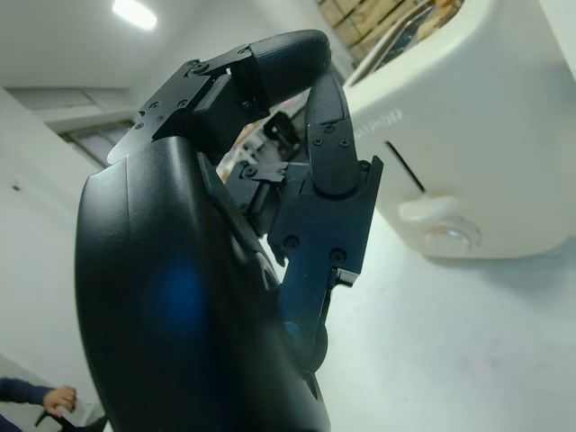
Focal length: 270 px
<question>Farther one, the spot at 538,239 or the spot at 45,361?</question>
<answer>The spot at 45,361.</answer>
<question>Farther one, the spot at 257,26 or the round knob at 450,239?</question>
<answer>The spot at 257,26.</answer>
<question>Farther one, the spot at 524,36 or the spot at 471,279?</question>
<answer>The spot at 471,279.</answer>
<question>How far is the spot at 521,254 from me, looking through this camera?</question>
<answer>About 17.5 cm.</answer>
